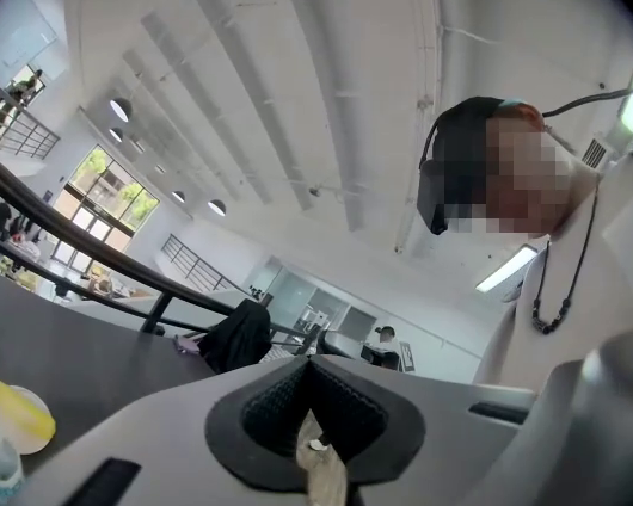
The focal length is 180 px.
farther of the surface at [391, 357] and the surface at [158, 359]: the surface at [158, 359]
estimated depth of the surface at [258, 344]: 93.9 cm
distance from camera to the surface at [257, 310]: 97.5 cm
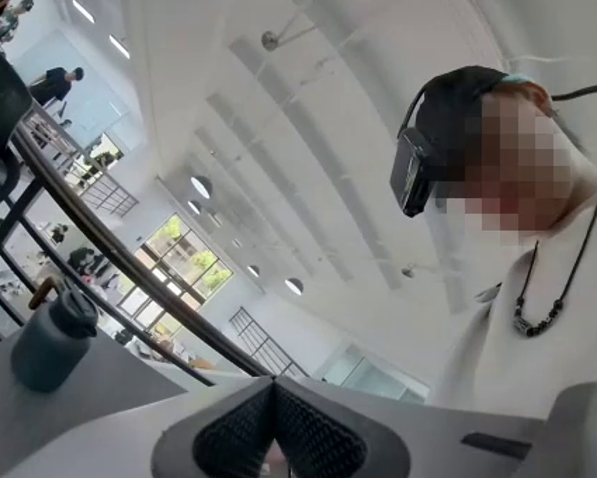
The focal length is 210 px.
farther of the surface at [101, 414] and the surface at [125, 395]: the surface at [125, 395]
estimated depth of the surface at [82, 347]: 24.5 cm
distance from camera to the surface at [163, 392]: 52.7 cm
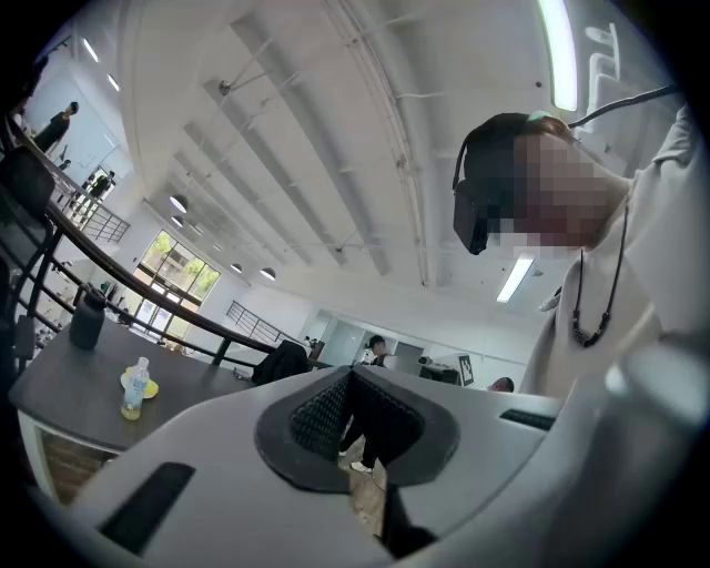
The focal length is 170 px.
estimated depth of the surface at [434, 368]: 26.6 cm
